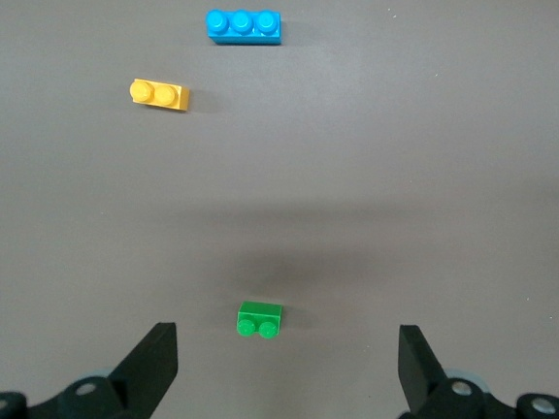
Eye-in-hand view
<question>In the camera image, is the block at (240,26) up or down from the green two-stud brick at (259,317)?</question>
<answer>Up.</answer>
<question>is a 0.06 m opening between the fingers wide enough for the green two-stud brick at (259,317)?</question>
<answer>Yes.</answer>
